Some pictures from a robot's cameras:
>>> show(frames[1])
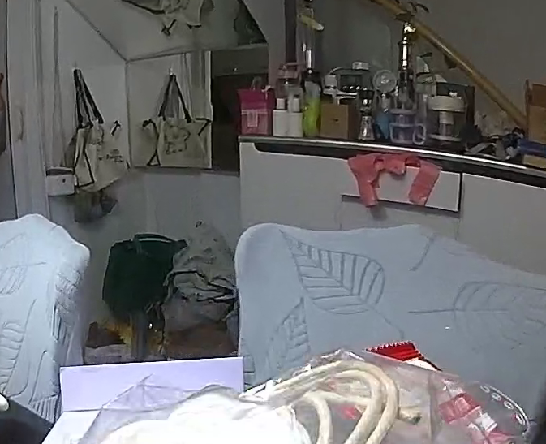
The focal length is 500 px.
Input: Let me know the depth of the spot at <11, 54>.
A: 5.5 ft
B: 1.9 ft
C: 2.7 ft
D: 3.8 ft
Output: A: 5.5 ft
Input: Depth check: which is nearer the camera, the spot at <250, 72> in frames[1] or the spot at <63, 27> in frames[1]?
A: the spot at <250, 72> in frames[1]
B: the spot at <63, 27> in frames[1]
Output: B: the spot at <63, 27> in frames[1]
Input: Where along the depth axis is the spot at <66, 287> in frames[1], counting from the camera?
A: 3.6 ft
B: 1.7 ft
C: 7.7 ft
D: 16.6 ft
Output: B: 1.7 ft
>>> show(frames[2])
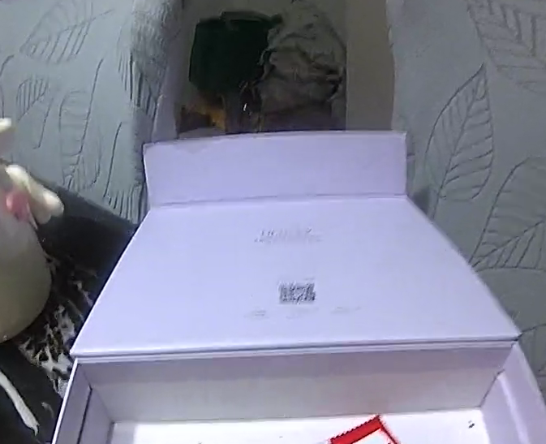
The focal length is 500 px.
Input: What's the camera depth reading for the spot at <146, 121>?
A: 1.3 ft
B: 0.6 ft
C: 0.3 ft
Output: A: 1.3 ft
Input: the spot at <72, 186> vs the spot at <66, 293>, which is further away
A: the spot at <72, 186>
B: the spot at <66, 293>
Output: A: the spot at <72, 186>
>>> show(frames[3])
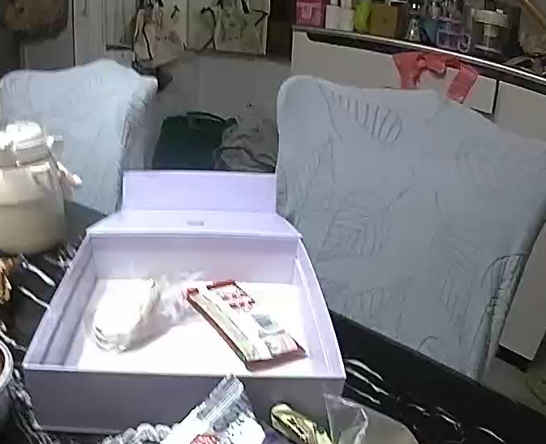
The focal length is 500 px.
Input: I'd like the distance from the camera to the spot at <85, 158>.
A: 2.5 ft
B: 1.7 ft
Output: A: 2.5 ft
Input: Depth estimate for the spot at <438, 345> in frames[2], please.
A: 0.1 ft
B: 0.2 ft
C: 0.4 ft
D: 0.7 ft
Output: D: 0.7 ft
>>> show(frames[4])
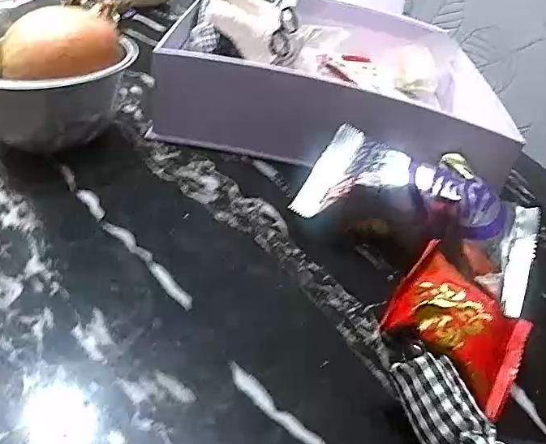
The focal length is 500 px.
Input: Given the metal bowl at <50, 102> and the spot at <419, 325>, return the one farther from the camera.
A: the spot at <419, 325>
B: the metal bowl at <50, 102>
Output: B: the metal bowl at <50, 102>
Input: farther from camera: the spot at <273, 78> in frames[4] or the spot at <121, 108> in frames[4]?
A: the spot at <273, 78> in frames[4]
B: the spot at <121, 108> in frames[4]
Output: B: the spot at <121, 108> in frames[4]
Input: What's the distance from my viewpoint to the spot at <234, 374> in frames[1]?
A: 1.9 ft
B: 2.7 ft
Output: A: 1.9 ft
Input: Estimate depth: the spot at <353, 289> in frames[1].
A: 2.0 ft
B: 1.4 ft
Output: A: 2.0 ft
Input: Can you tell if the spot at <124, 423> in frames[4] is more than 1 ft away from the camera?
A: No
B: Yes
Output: A: No
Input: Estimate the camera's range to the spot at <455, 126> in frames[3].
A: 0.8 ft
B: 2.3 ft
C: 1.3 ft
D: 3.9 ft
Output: B: 2.3 ft
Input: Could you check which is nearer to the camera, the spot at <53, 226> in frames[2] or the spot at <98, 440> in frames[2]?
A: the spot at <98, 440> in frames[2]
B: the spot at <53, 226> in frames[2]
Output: A: the spot at <98, 440> in frames[2]
